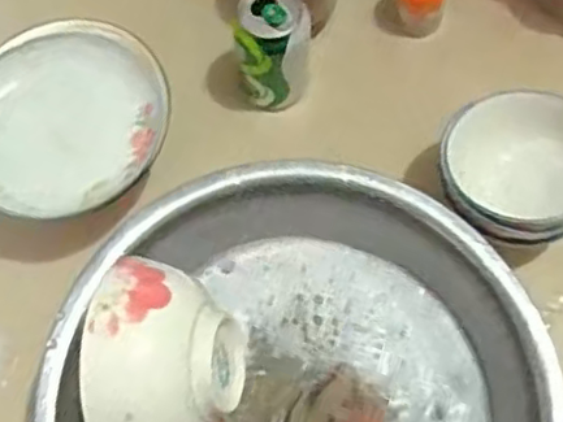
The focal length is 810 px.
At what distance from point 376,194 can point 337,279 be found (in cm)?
9.0

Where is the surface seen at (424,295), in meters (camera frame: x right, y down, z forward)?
(0.111, 0.065, 0.641)

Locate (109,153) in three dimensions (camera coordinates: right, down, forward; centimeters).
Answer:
(-14.0, -4.7, 65.3)

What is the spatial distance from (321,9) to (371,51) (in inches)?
3.03

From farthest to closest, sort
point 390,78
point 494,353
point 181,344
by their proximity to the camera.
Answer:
point 390,78, point 494,353, point 181,344

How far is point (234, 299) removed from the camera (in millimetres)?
665

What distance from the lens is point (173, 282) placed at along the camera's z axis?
45.5 cm

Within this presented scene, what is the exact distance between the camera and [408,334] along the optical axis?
25.04 inches

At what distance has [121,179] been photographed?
2.110 feet

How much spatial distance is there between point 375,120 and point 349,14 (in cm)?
10.9

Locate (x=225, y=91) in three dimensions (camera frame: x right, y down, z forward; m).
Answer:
(-0.053, -0.112, 0.757)

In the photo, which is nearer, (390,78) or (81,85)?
(81,85)

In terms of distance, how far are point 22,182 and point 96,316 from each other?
0.845 feet

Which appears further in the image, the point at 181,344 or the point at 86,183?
the point at 86,183

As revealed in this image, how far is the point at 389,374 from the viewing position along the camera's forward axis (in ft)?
2.073

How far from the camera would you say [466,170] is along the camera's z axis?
687mm

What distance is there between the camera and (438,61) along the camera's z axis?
0.798 metres

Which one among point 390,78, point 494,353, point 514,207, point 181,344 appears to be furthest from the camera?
point 390,78

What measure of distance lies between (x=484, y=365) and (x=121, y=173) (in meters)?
0.314

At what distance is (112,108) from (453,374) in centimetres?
34.2

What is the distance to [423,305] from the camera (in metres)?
0.639

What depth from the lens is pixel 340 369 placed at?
0.637 metres

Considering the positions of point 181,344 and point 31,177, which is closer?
point 181,344
